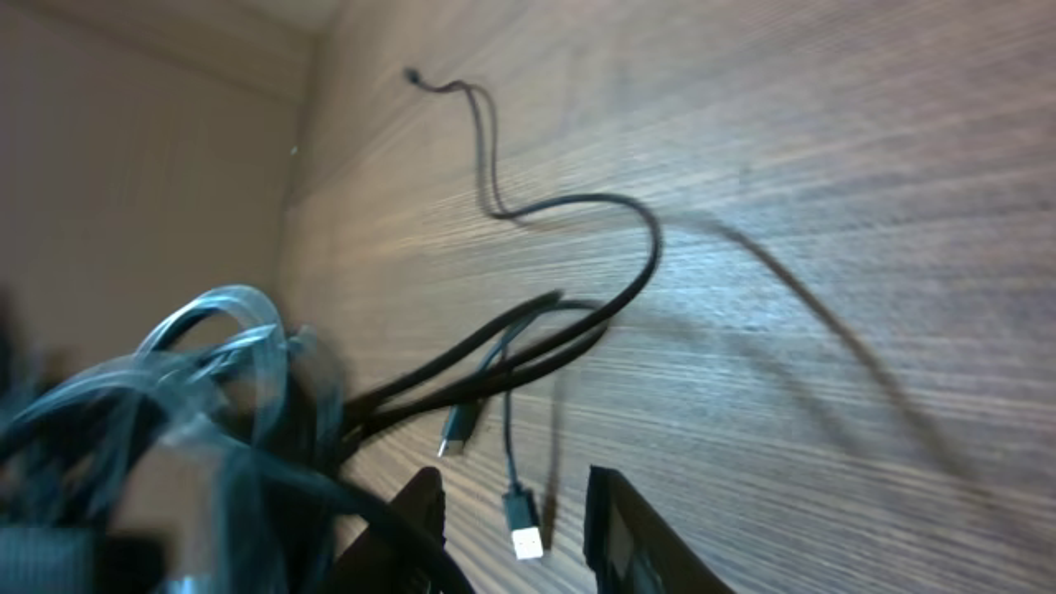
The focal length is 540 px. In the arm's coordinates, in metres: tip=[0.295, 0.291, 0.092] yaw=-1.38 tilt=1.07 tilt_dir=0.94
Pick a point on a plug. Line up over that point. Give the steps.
Plug: at (518, 502)
Going straight down, the gripper lands at: (799, 473)
Gap right in the image ≈ -0.130 m
Gap up in the image ≈ -0.019 m
Image right, in the arm's axes = (cos(yaw), sin(yaw)) = (cos(-1.38), sin(-1.38)) = (0.190, -0.982)
Image up, in the arm's axes = (-sin(yaw), cos(yaw)) = (0.982, 0.190)
Move = gap right · image right + gap up · image up = -0.130 · (0.190, -0.982) + (-0.019) · (0.982, 0.190) = (-0.043, 0.124) m
Goal = tip + move = (0.295, 0.291) + (-0.043, 0.124) = (0.252, 0.415) m
Length of the move = √((-0.043)² + 0.124²) = 0.131 m
Lined up to begin with (within 0.02 m)? 0.131 ≥ 0.02, so no
